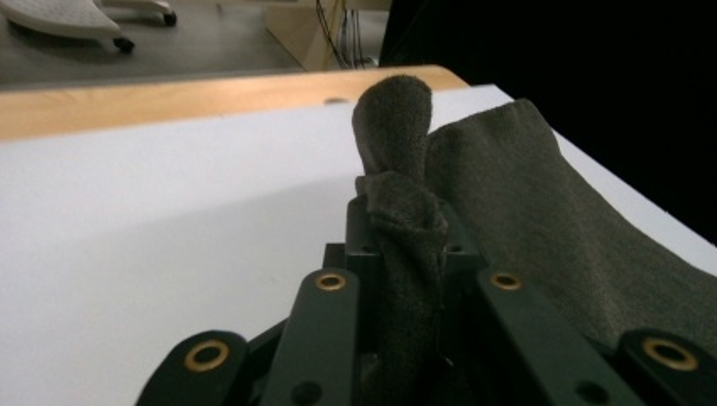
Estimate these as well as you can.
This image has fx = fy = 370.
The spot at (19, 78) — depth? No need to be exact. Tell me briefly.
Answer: The depth is 47 in.
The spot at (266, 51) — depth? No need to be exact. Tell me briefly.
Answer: The depth is 69 in.
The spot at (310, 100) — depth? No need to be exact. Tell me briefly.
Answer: The depth is 16 in.
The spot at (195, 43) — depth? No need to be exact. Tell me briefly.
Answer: The depth is 65 in.
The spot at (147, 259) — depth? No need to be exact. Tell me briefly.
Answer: The depth is 9 in.
